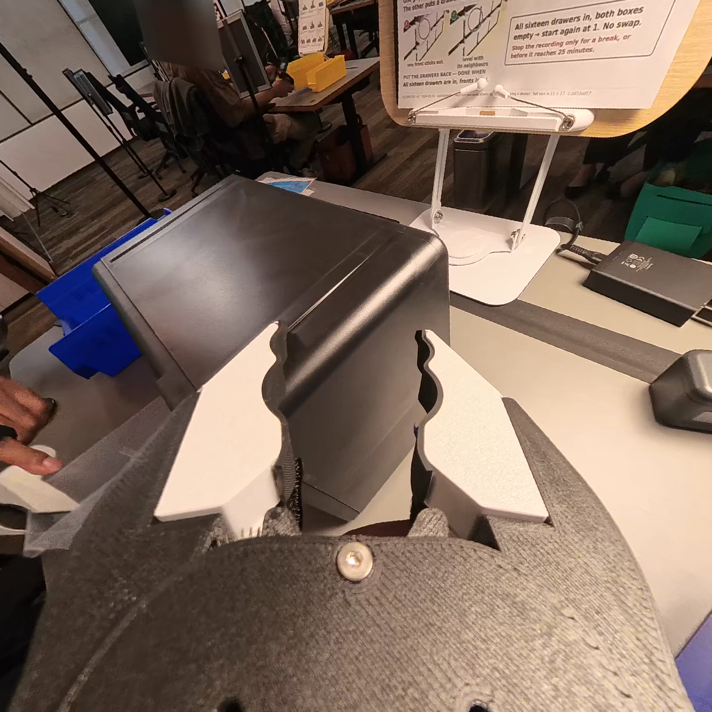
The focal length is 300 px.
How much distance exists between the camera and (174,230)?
0.857 ft

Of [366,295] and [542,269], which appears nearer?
[366,295]

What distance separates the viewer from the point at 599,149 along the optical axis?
5.177 feet

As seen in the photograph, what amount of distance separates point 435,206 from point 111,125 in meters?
5.22

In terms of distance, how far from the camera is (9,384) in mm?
298

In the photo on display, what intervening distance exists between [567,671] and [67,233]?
547.4 cm

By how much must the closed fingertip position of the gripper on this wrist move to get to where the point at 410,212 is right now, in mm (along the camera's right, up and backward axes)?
(102, 251, -401)

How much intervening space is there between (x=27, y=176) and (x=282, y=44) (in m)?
4.78

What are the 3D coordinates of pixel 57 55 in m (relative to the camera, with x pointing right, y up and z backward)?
(-4.616, 4.639, -4.616)

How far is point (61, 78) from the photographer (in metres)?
4.71

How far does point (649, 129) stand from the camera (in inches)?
52.59

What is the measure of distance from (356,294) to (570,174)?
2.40 meters

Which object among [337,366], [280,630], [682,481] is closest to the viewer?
[280,630]

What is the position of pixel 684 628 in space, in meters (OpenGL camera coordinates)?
(0.222, -0.184, -0.202)

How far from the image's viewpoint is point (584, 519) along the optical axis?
62 mm

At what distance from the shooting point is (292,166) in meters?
2.40

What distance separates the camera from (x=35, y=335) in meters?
2.49

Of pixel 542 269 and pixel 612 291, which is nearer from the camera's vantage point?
pixel 612 291

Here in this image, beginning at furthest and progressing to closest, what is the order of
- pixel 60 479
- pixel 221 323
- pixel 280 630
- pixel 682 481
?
pixel 60 479
pixel 682 481
pixel 221 323
pixel 280 630

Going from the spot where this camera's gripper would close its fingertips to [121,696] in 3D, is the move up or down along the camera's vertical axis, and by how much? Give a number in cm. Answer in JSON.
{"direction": "down", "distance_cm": 5.7}

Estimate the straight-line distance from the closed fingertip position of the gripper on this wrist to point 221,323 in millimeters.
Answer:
78

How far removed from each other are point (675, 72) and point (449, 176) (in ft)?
7.49

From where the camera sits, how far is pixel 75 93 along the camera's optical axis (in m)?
4.84

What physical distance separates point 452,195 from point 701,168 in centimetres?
116.6

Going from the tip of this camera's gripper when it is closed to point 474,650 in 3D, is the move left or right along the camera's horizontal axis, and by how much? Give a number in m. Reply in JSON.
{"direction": "right", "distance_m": 0.018}

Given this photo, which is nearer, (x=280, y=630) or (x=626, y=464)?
(x=280, y=630)

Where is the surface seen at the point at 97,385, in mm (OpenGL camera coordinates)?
(-443, -51, -512)
